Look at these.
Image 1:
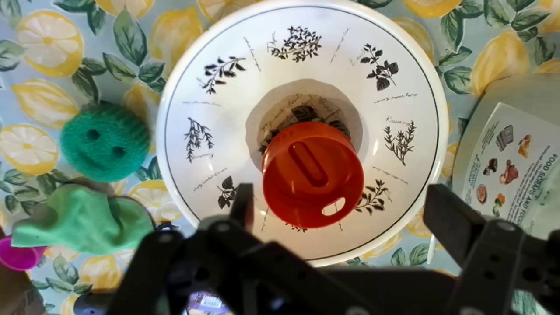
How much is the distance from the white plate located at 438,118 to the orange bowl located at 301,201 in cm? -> Estimated: 19.4 cm.
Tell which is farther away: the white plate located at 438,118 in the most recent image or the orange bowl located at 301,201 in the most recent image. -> The orange bowl is the farther one.
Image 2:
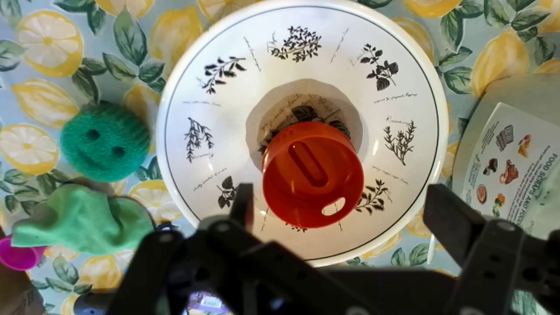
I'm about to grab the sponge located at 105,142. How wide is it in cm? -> Around 10.4 cm across.
